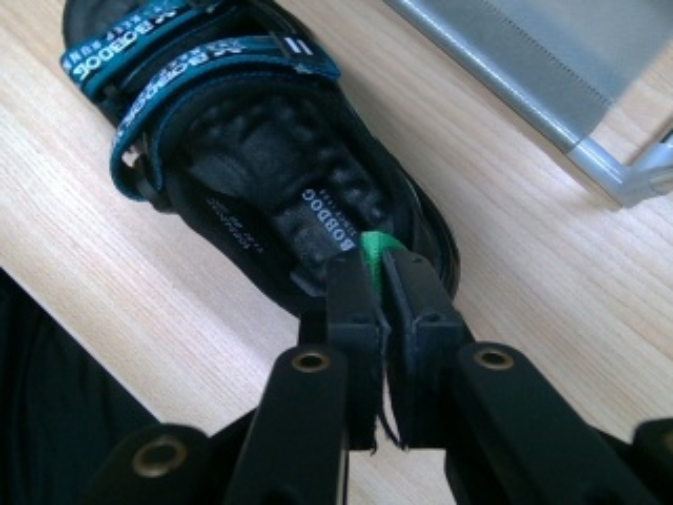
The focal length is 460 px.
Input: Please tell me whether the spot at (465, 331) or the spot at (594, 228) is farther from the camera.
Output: The spot at (594, 228)
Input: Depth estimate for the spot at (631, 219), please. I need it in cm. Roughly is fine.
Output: 20 centimetres
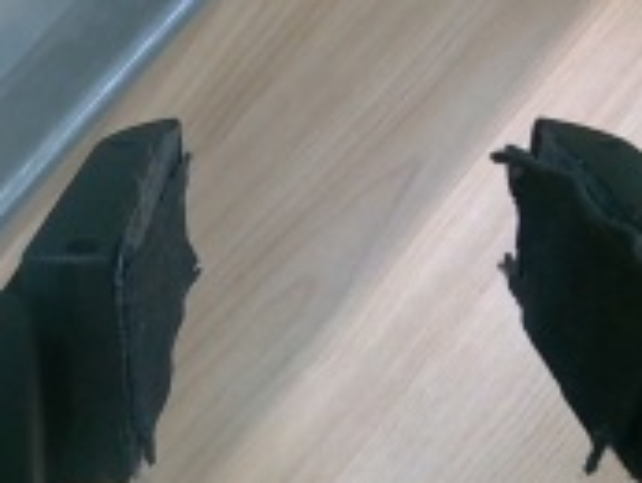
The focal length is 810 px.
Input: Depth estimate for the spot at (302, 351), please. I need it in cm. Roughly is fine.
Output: 24 centimetres
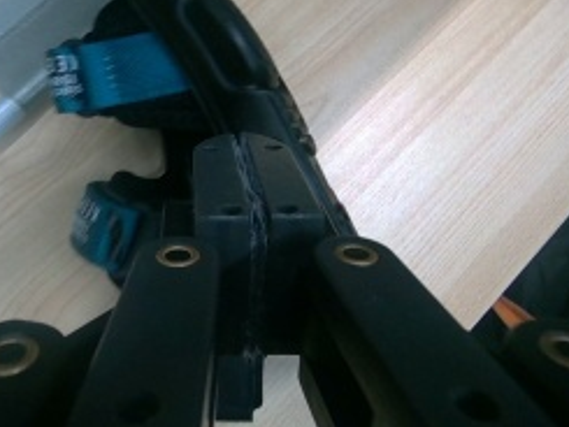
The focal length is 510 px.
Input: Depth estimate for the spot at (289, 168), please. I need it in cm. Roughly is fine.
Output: 11 centimetres
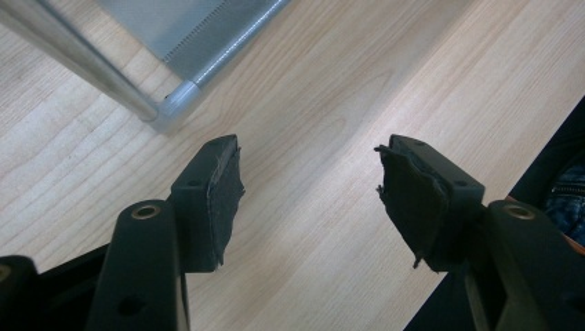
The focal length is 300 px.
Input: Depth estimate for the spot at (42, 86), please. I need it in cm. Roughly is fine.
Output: 17 centimetres
